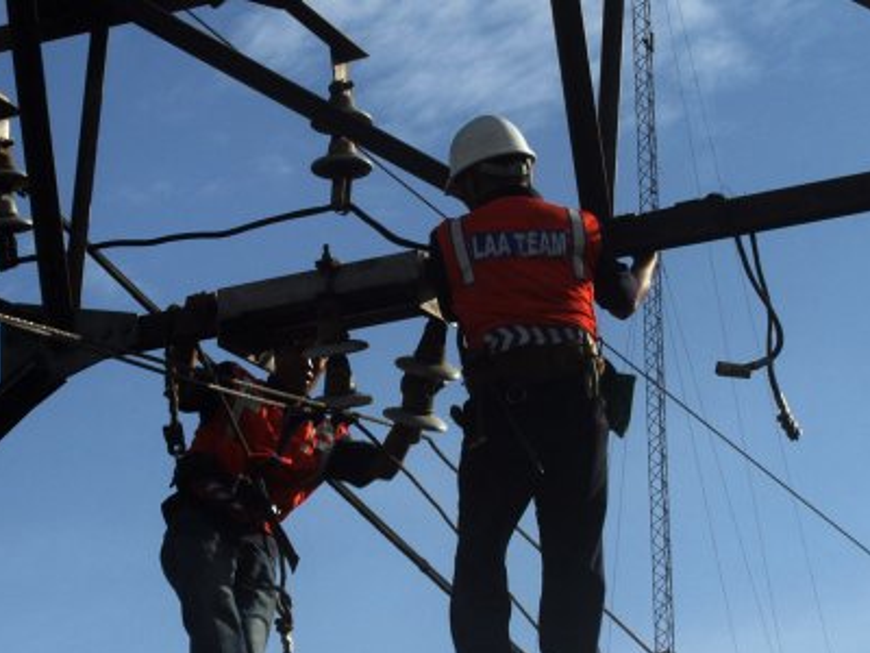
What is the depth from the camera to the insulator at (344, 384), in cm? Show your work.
Edges: (346, 354), (346, 409)
Physical span across the line of sight: about 21.6 cm
Apparent span = 409 - 354 = 55 px
Focal length: about 2720 px
Depth = focal length * physical span / apparent span = 2720 * 21.6 / 55 = 1068.2 cm
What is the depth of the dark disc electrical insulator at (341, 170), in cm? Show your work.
Edges: (367, 158), (330, 208)
Physical span across the line of sight: about 24.7 cm
Apparent span = sqrt((367 - 330)^2 + (208 - 158)^2) = 62 px
Depth = focal length * physical span / apparent span = 2720 * 24.7 / 62 = 1083.6 cm
